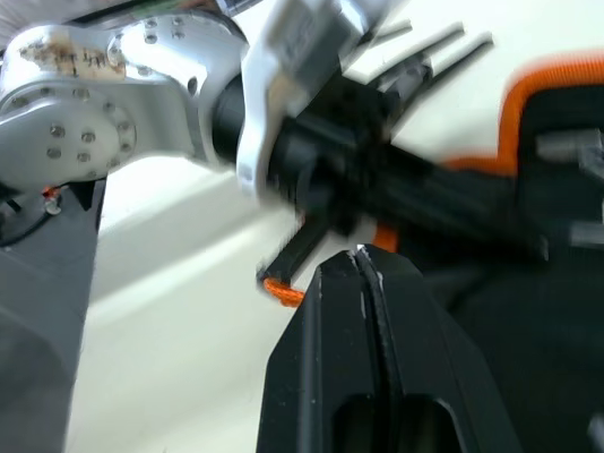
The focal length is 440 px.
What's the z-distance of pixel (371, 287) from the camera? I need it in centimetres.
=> 7.5 centimetres.
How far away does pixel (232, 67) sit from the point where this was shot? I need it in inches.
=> 7.4 inches.
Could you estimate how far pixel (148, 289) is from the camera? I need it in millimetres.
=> 260 millimetres.
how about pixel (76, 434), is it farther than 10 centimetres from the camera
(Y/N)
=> Y.
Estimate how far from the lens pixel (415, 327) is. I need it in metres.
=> 0.066 metres.
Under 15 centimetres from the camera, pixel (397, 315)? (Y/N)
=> Y.
